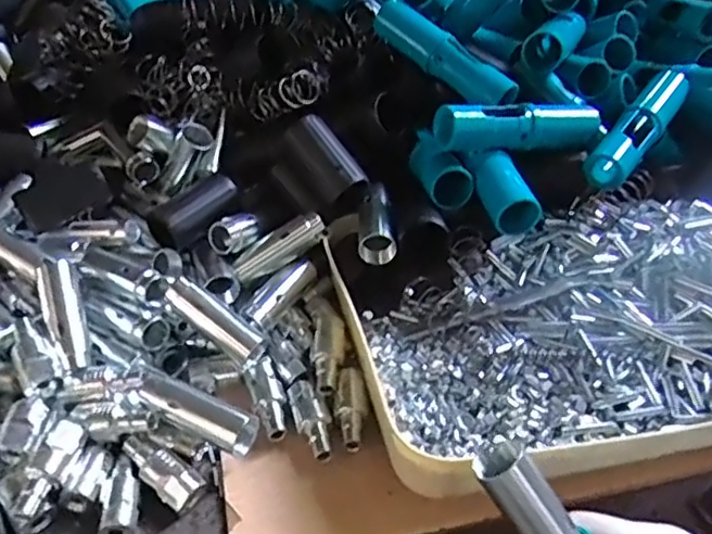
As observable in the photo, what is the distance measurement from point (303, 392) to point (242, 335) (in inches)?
2.08

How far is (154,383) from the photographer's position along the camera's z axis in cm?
39.2

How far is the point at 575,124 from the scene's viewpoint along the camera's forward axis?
0.470 meters

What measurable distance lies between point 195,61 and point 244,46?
42mm

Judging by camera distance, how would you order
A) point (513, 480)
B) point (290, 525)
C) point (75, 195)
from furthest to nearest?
point (75, 195) → point (290, 525) → point (513, 480)

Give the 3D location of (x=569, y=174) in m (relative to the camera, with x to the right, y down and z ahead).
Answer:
(0.153, -0.067, 0.477)

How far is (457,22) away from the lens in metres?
0.520

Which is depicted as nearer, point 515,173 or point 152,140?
point 515,173

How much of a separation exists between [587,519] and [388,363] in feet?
0.452

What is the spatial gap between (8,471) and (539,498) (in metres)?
0.280

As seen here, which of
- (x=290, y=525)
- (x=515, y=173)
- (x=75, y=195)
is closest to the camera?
(x=290, y=525)

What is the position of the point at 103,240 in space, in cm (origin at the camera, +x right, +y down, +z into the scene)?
(-18.0, -1.9, 47.6)

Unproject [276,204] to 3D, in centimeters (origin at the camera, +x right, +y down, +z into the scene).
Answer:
(-5.9, -4.6, 49.3)

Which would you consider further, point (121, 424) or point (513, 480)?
point (121, 424)

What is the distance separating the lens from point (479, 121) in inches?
16.88

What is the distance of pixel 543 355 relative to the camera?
0.395m

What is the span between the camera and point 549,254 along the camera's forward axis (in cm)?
45.6

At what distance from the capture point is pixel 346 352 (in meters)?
0.431

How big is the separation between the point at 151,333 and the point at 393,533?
192 mm

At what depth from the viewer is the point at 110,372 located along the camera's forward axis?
39.5 centimetres

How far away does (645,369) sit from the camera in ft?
1.243

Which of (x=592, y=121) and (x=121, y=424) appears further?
(x=592, y=121)

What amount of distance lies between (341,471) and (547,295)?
6.71 inches
